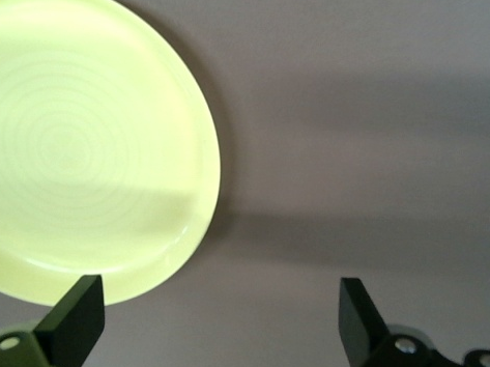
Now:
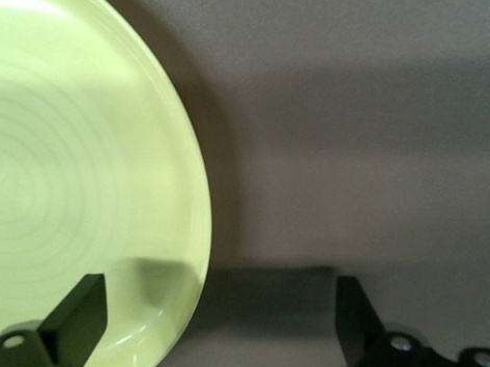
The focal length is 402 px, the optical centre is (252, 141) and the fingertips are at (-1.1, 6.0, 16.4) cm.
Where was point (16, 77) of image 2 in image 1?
[77, 73]
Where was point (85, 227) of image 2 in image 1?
[127, 180]
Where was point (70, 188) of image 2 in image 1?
[119, 151]
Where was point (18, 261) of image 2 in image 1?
[77, 203]
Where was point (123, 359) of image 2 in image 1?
[161, 261]
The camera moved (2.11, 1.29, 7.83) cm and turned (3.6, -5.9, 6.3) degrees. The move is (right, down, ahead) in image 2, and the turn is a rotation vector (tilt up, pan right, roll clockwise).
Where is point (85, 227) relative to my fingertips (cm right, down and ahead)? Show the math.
Same point in image 1: (127, 180)
Lens distortion: small
With the camera's turn undone = (127, 180) rotated by (-3.6, 5.9, -6.3) degrees = (176, 215)
Parallax in x = 176 − 85 = 91 px
Pixels from centre = 176 − 252 = -76 px
Depth = (focal length × move right − pixels from centre × move ahead) ÷ parallax = (402 × 2.11 − (-76) × 7.83) ÷ 91 = (848.22 − (-595.08)) ÷ 91 = 1443.3 ÷ 91 = 15.9 cm
Right of the camera = (x − centre x) × depth ÷ focal length = (85 − 252) × 15.9 ÷ 402 = -6.6 cm
Down from the camera = (y − centre y) × depth ÷ focal length = (227 − 141) × 15.9 ÷ 402 = 3.4 cm
Offset = (right, down, depth) − fingertips = (-6.6, 3.4, 15.9) − (-1.1, 6.0, 16.4) = (-5.5, -2.6, -0.5) cm
Is that point where the fingertips would close? no
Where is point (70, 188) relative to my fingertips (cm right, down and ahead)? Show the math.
Same point in image 1: (119, 151)
Lens distortion: small
With the camera's turn undone = (119, 151) rotated by (-3.6, 5.9, -6.3) degrees = (166, 188)
Parallax in x = 166 − 70 = 96 px
Pixels from centre = 166 − 252 = -86 px
Depth = (focal length × move right − pixels from centre × move ahead) ÷ parallax = (402 × 2.11 − (-86) × 7.83) ÷ 96 = (848.22 − (-673.38)) ÷ 96 = 1521.6 ÷ 96 = 15.8 cm
Right of the camera = (x − centre x) × depth ÷ focal length = (70 − 252) × 15.8 ÷ 402 = -7.2 cm
Down from the camera = (y − centre y) × depth ÷ focal length = (188 − 141) × 15.8 ÷ 402 = 1.8 cm
Offset = (right, down, depth) − fingertips = (-7.2, 1.8, 15.8) − (-1.1, 6.0, 16.4) = (-6.1, -4.2, -0.6) cm
Is that point where the fingertips would close? no
